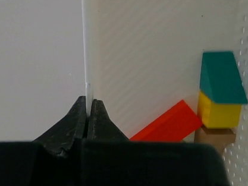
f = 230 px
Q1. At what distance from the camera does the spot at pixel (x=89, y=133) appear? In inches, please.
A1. I'd estimate 3 in.

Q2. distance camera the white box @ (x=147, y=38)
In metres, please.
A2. Estimated at 0.18 m.

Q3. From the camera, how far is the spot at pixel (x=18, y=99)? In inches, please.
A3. Depth: 21 in.

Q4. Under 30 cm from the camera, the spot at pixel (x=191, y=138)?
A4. Yes.

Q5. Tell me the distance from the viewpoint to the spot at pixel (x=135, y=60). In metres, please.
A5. That's 0.19 m.

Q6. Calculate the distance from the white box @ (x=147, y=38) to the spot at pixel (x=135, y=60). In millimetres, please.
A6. I'd say 20 mm.

